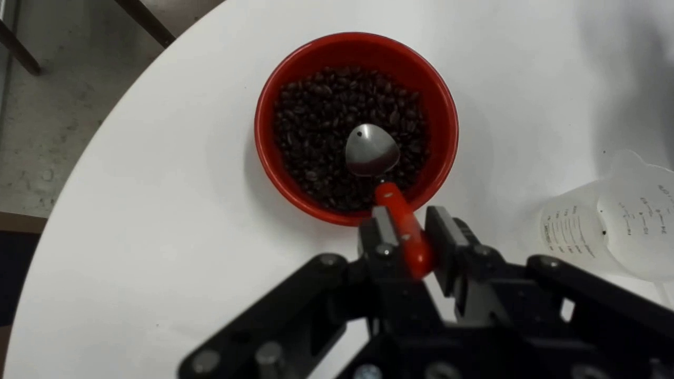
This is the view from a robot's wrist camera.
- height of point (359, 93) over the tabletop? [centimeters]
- ~2.4 cm
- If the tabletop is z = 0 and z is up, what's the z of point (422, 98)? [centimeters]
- ~3.6 cm
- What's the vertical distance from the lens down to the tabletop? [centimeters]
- ~34.5 cm
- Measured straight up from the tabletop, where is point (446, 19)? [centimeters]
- ~0.0 cm
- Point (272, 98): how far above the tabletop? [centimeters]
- ~4.8 cm
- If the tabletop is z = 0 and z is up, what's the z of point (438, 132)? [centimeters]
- ~4.0 cm
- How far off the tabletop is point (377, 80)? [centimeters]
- ~2.8 cm
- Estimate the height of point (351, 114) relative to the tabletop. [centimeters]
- ~2.2 cm
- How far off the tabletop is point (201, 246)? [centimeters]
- ~0.0 cm
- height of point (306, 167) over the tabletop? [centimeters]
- ~2.3 cm
